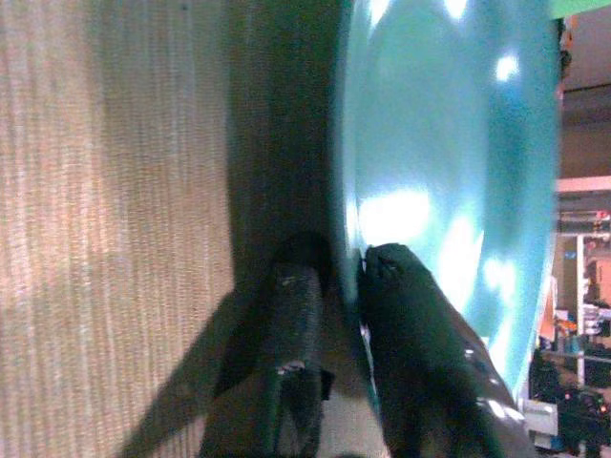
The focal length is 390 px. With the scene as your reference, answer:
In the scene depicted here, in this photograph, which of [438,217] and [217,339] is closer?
[217,339]

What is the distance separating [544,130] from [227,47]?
0.595 ft

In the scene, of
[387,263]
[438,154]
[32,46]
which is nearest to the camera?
[32,46]

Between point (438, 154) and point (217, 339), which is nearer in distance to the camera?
point (217, 339)

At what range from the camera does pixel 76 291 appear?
68 mm

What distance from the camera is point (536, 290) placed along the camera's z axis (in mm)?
205

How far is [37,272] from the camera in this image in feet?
0.21

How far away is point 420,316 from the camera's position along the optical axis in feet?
0.22

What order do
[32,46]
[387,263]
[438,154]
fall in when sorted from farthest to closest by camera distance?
[438,154] > [387,263] > [32,46]

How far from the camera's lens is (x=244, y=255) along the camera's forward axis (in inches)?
3.67

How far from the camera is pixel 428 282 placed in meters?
0.08

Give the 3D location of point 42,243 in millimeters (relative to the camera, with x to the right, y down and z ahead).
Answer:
(-44, 2, 63)

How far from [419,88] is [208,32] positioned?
78mm

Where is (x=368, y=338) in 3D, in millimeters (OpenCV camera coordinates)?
(11, 22, 78)

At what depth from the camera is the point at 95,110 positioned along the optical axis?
0.07 metres

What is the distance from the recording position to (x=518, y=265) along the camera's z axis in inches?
8.09

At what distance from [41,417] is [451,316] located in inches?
2.80

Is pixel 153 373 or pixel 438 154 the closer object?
pixel 153 373

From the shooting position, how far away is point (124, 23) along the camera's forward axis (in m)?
0.07

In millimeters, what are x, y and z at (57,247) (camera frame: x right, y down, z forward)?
(-43, 3, 65)

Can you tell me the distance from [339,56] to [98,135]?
4.5cm

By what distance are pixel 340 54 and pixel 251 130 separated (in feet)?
0.10
